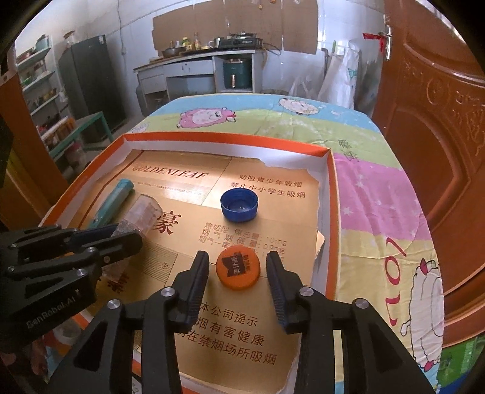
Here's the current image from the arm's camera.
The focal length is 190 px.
Input: How wide does the orange bottle cap at [238, 268] measure in centimeters? Reply in plain English.
Output: 2.9 cm wide.
Input: What width must the gripper clear to close on the blue cap at [239, 201] in centimeters? Reply in plain English.
Output: My estimate is 3.0 cm.
Input: Between the blue cap at [239, 201] and the orange bottle cap at [238, 268], which is at greater depth? Reply in plain English.
Output: the blue cap
Input: Distance from the orange bottle cap at [238, 268] to the blue cap at [239, 201] in centimeters? Reply in plain English.
Output: Looks like 6.0 cm.
